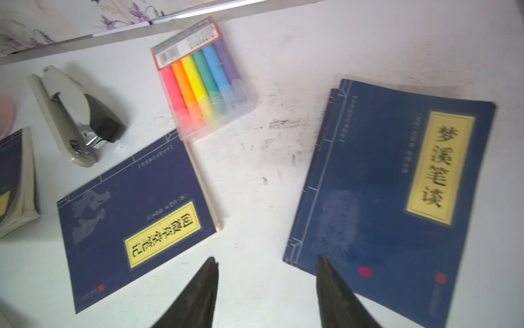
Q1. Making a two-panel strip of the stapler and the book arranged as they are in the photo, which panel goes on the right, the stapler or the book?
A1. the book

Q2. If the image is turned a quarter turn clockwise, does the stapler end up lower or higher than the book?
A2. higher

